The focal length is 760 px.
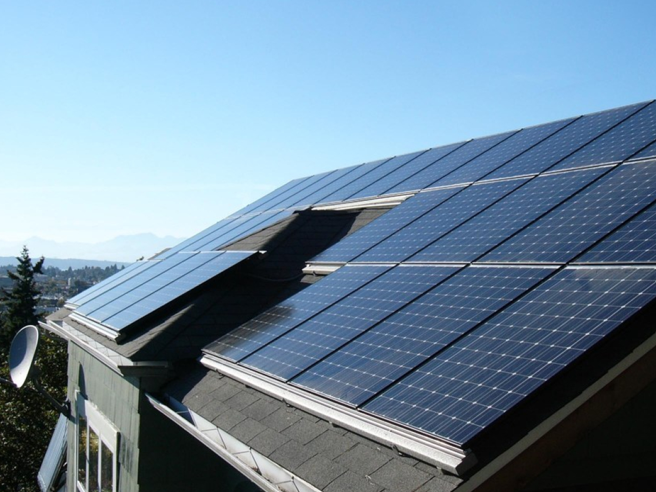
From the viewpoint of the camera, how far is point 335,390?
6451 millimetres

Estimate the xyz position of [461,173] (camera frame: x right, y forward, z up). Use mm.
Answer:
(2321, 13088, 1268)

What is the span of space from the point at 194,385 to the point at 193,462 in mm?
1379

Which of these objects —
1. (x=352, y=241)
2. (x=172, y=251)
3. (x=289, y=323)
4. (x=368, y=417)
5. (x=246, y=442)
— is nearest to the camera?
(x=368, y=417)

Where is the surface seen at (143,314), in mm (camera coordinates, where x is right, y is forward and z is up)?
(-2616, 10862, -978)

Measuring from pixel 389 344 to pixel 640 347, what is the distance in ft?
7.81

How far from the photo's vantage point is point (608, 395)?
492 centimetres

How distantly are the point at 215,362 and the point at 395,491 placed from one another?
184 inches

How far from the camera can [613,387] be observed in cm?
493

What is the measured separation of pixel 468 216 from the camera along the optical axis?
32.2ft

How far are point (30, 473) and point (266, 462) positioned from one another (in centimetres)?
2791

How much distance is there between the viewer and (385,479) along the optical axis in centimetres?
501

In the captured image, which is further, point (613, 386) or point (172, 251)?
point (172, 251)

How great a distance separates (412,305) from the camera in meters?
7.52

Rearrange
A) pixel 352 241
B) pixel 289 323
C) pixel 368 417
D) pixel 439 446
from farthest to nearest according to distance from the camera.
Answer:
pixel 352 241 > pixel 289 323 > pixel 368 417 > pixel 439 446

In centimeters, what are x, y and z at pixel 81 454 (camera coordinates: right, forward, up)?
(-487, 1516, -412)

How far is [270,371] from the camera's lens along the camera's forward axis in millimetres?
7734

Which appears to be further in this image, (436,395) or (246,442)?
(246,442)

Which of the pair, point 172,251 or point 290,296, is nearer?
point 290,296

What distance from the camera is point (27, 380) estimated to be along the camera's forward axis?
16.4m

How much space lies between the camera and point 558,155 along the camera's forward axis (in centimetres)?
1091

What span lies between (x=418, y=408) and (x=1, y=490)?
30.3 meters

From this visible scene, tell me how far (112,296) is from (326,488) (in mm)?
10295
